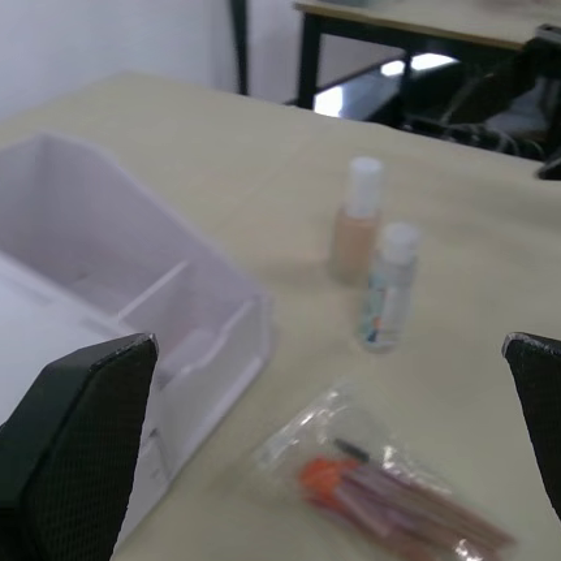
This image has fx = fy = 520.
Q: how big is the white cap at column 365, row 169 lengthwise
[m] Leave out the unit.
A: 0.047
